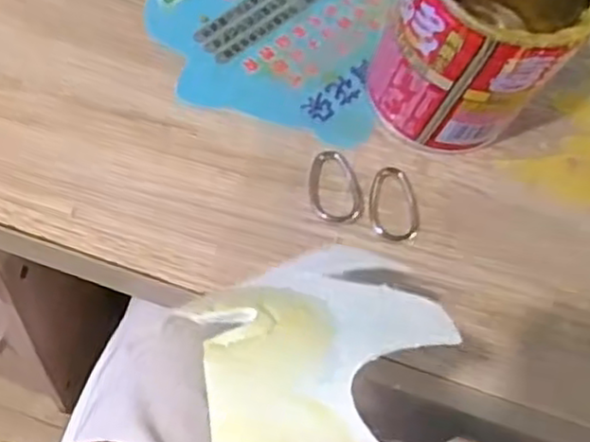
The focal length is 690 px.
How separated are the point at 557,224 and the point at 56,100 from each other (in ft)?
0.706

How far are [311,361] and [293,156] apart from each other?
185 mm

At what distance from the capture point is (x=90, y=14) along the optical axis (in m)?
0.313

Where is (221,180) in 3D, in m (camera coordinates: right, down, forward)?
(-0.033, -0.017, 0.291)

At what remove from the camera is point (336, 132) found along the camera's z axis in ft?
1.024

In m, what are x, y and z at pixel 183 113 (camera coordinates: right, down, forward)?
(-0.050, -0.046, 0.301)

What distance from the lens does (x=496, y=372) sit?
283mm

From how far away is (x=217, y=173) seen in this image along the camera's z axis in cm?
29.3

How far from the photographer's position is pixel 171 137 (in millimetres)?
294

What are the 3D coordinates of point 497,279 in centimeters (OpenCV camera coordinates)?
(7.7, 2.5, 29.8)

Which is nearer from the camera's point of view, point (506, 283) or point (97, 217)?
point (97, 217)

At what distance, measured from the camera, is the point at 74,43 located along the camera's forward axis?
0.304m

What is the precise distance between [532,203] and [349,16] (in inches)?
4.58

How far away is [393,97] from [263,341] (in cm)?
19.4

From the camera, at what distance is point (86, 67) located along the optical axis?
0.983ft

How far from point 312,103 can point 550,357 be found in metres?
0.141

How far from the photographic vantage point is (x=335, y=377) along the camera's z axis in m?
0.122

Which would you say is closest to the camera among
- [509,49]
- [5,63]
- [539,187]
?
[509,49]

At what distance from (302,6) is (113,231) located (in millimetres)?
144

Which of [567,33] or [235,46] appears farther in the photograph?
[235,46]

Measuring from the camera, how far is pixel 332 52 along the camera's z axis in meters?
0.330

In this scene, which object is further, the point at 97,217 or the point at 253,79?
the point at 253,79

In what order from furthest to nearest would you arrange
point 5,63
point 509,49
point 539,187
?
1. point 539,187
2. point 5,63
3. point 509,49
